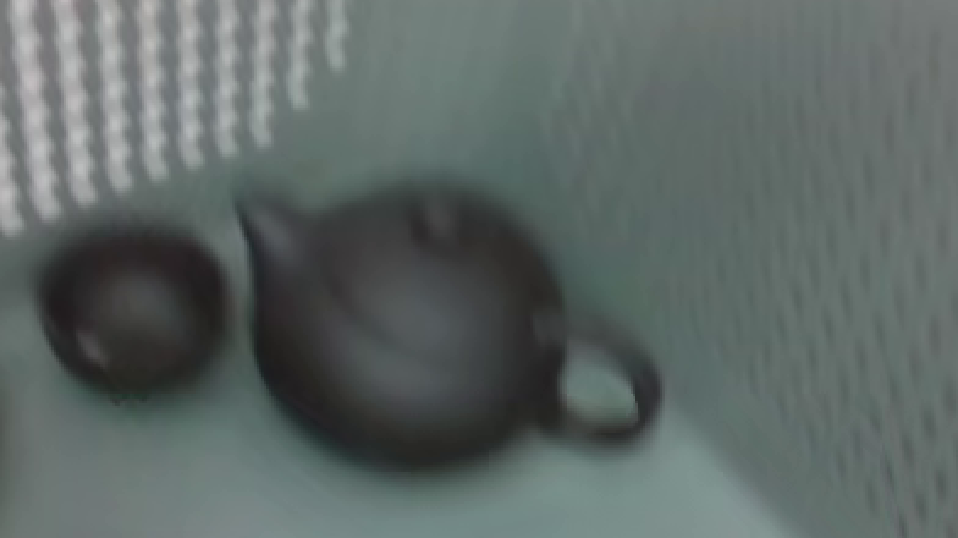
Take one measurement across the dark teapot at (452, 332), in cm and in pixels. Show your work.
Real size ≈ 6.7 cm
Opposite edges: (442, 185), (462, 458)
Size in the image = √((462 - 442)² + (458 - 185)²) = 274 px
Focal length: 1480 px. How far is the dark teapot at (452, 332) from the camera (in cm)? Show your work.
Distance = focal length × real size / size in the image = 1480 × 6.7 / 274 = 36.2 cm
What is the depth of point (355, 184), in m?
0.43
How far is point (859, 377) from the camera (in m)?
0.34
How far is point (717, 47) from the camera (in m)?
0.33
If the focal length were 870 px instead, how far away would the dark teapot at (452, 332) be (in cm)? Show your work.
Distance = focal length × real size / size in the image = 870 × 6.7 / 274 = 21.3 cm
